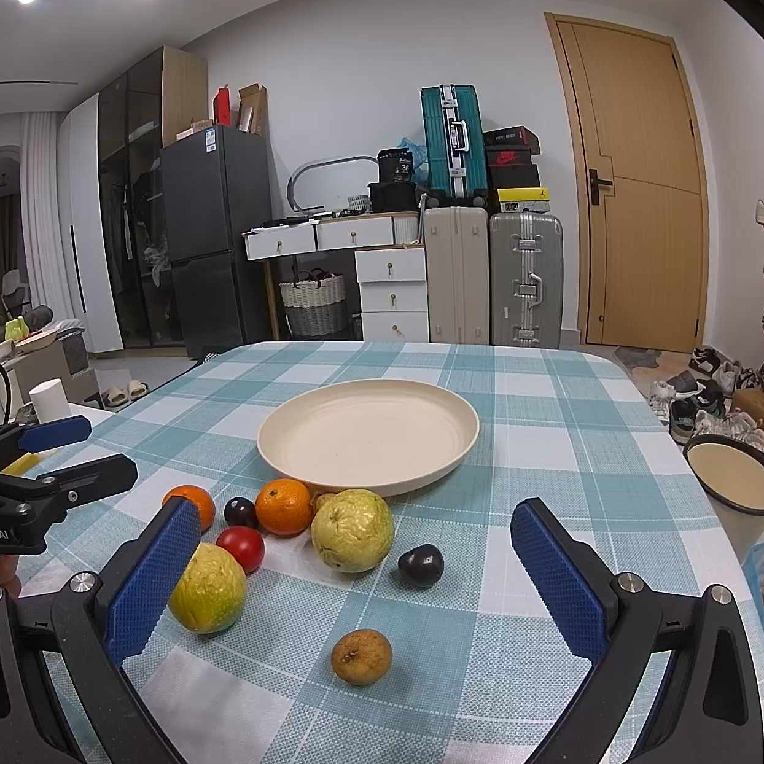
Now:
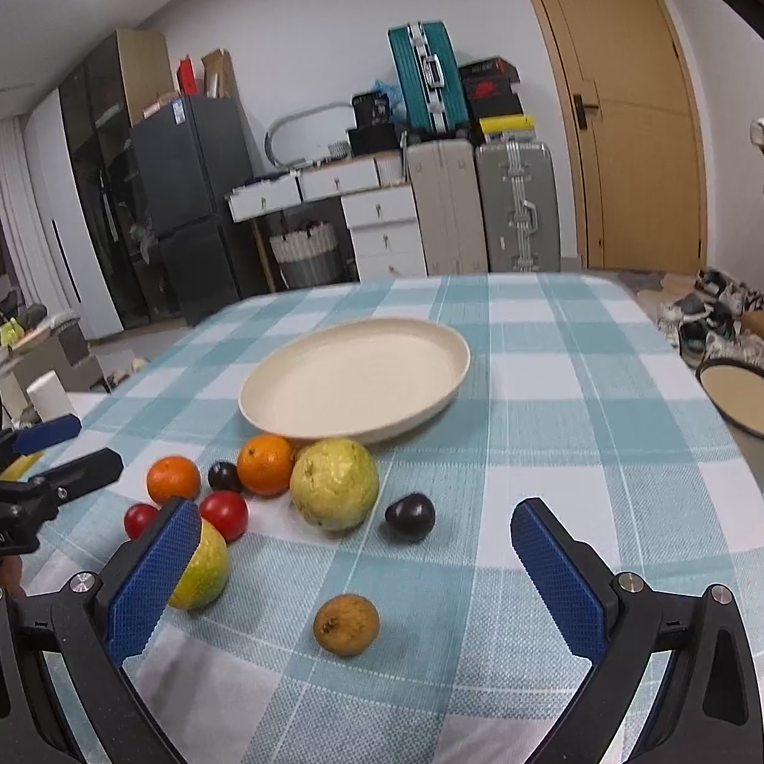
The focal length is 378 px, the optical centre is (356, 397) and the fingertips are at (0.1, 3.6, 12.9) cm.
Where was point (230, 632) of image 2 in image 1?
[243, 658]
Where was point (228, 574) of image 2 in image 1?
[244, 605]
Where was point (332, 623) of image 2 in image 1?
[353, 654]
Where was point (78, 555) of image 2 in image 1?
[79, 566]
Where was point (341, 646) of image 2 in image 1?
[358, 675]
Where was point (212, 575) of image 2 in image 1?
[233, 604]
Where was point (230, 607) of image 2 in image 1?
[243, 635]
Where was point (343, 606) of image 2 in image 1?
[362, 639]
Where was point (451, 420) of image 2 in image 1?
[457, 482]
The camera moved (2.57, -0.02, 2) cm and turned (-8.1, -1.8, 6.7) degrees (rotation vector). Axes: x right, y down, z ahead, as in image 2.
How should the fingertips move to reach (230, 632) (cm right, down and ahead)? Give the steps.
In image 1: (243, 658)
Lens distortion: too large to triangulate
Depth by eye ≈ 16.4 cm
Right of the camera ≈ -6.7 cm
Down from the camera ≈ 12.5 cm
From the fingertips = (right, down, depth) − fingertips = (-6.7, 12.5, 16.4) − (0.1, 3.6, 12.9) = (-6.8, 8.9, 3.5) cm
Between the fingers? no
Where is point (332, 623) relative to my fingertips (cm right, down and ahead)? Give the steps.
In image 1: (353, 654)
Lens distortion: too large to triangulate
Depth by eye ≈ 13.8 cm
Right of the camera ≈ -1.0 cm
Down from the camera ≈ 9.5 cm
From the fingertips = (right, down, depth) − fingertips = (-1.0, 9.5, 13.8) − (0.1, 3.6, 12.9) = (-1.1, 5.9, 0.9) cm
Between the fingers? no
